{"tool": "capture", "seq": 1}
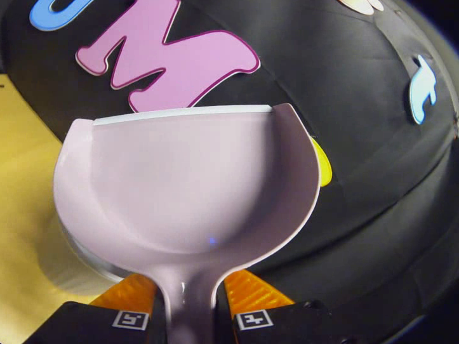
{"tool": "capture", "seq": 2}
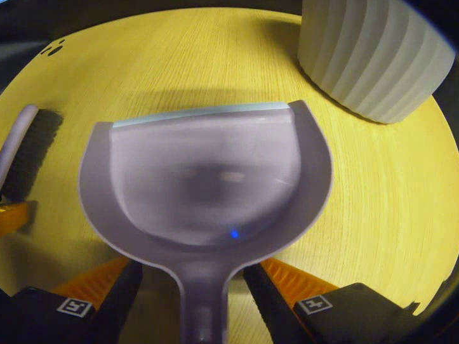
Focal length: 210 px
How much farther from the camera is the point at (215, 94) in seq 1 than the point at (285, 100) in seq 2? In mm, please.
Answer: 199 millimetres
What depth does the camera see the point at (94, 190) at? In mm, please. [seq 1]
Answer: around 133 millimetres
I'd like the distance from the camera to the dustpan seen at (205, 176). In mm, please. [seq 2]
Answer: around 152 millimetres
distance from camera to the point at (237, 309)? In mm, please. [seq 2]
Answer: around 124 millimetres
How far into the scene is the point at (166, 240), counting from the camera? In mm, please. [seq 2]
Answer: around 136 millimetres
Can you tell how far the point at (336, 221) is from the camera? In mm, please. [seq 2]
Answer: around 151 millimetres
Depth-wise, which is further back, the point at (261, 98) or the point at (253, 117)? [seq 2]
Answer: the point at (261, 98)
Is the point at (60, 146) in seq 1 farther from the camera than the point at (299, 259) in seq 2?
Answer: yes
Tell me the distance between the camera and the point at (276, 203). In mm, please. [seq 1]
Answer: around 147 millimetres
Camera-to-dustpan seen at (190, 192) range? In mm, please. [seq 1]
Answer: around 146 millimetres
